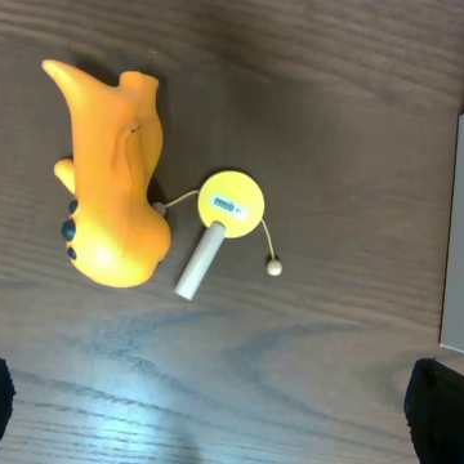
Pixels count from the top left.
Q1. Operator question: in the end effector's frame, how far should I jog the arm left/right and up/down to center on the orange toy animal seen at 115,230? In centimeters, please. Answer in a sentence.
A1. To line the gripper up with the orange toy animal seen at 115,230 in its own frame, it should move 5.2cm left and 3.7cm down.

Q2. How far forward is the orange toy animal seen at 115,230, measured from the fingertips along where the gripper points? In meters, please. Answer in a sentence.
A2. In the pointing direction, the distance still to close between the jaws and the orange toy animal seen at 115,230 is 0.156m.

